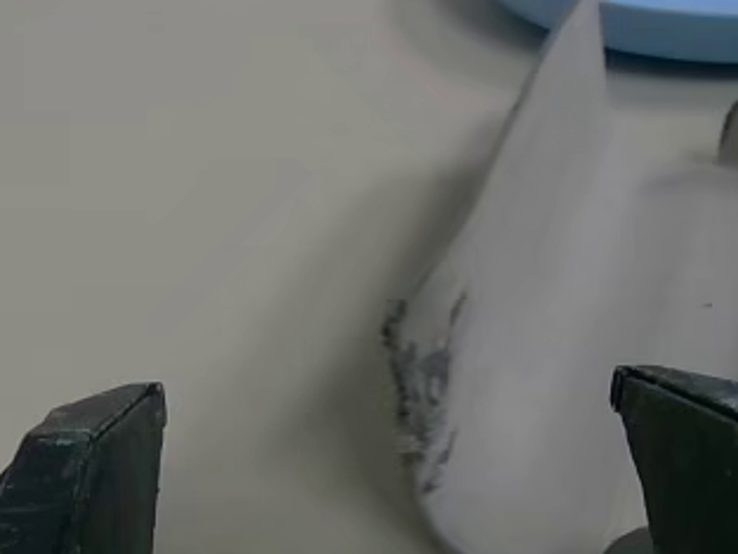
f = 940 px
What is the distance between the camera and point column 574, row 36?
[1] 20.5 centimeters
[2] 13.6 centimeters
1
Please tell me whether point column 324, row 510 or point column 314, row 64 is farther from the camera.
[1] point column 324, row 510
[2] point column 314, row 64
2
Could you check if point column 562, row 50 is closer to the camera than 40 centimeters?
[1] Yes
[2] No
1
